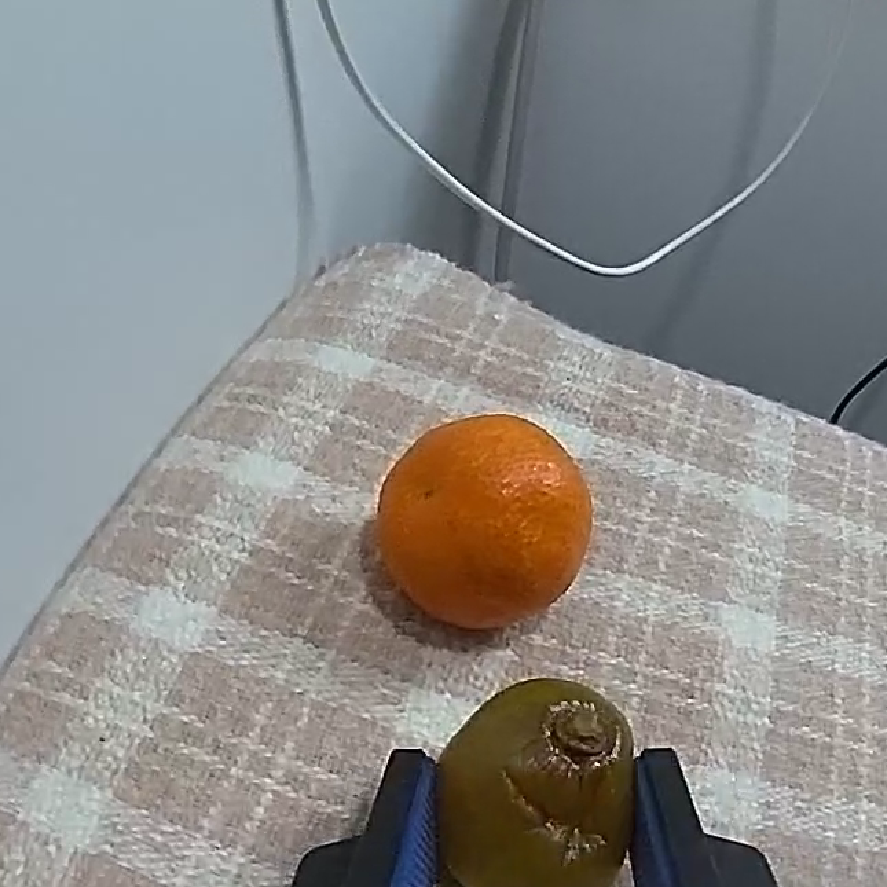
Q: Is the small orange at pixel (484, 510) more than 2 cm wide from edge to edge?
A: yes
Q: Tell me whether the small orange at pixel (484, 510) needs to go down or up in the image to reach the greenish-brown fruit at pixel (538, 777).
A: down
